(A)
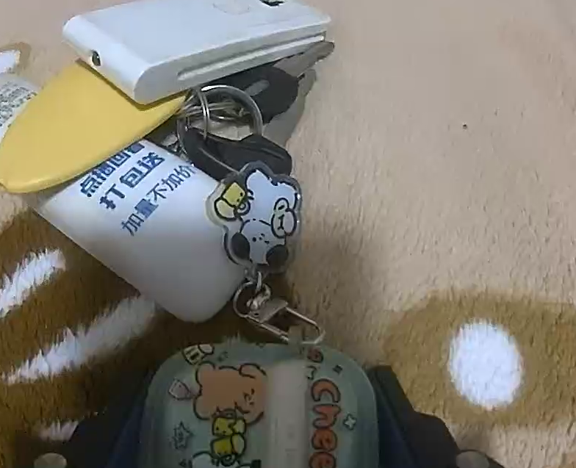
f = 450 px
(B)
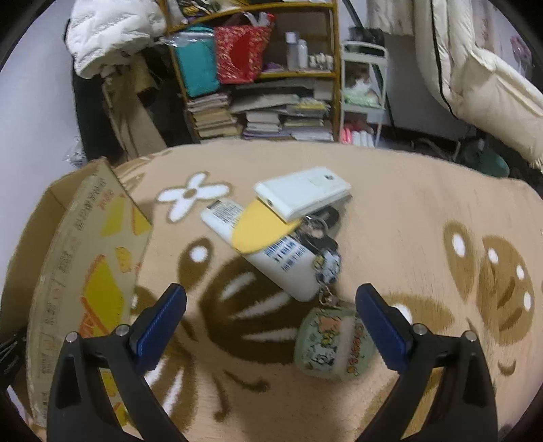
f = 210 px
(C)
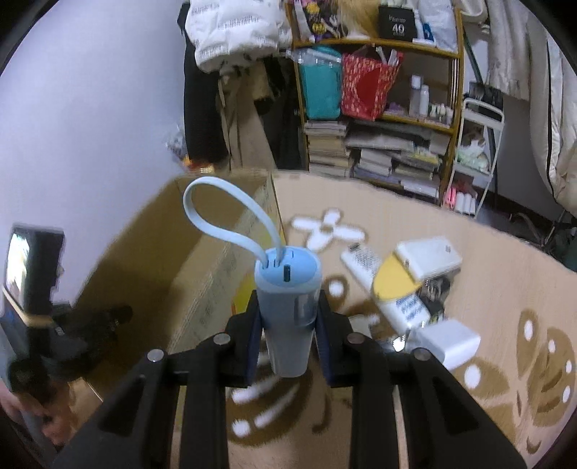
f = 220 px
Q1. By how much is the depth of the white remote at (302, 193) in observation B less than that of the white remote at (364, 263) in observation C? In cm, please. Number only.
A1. 4.6

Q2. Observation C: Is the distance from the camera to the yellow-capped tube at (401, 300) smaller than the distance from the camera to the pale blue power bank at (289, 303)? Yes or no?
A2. No.

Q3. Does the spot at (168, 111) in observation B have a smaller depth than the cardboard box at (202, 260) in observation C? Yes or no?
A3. No.

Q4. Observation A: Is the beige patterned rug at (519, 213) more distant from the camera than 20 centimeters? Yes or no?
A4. No.

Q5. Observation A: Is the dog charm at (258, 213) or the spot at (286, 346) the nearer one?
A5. spot at (286, 346)

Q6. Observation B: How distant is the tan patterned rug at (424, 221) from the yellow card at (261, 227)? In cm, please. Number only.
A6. 18.7

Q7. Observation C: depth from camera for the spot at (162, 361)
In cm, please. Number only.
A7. 6.3

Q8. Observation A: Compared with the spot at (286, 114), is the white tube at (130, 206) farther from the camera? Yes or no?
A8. No.

